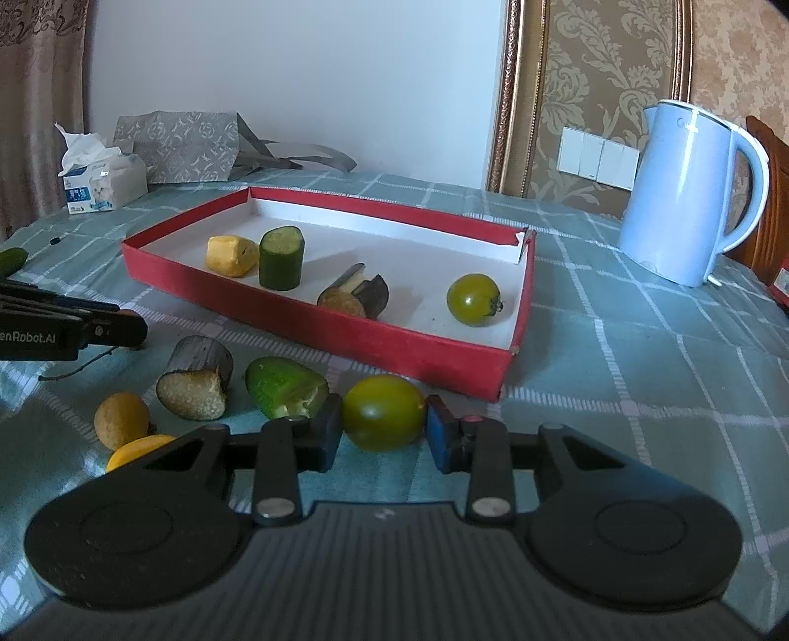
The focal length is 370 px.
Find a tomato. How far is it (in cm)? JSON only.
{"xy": [382, 408], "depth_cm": 12.8}
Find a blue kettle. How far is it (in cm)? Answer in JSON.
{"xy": [678, 208], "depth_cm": 33.8}
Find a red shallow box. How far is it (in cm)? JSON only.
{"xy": [420, 250], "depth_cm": 33.7}
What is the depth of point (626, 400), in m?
0.190
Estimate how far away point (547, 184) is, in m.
0.635
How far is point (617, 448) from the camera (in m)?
0.159
